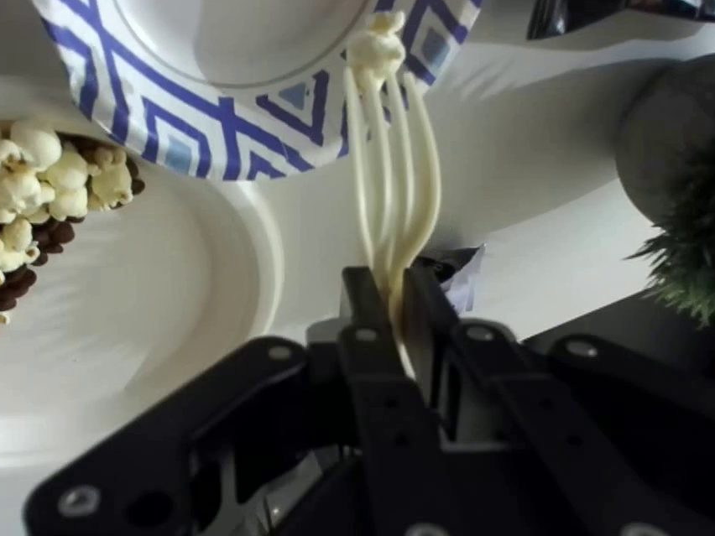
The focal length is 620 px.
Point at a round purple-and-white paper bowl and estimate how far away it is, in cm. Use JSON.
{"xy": [241, 129], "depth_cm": 22.8}
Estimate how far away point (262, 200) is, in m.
0.264
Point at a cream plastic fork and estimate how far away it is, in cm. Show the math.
Pixel: (390, 255)
Edge pixels: (357, 207), (439, 198)
Span in pixels = √((439 − 357)² + (207 − 198)²) = 82 px
Physical span ≈ 2.3 cm
Distance from the camera = focal length × physical span / span in pixels = 620 × 2.3 / 82 = 17.4 cm
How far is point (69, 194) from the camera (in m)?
0.225
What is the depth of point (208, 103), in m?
0.226
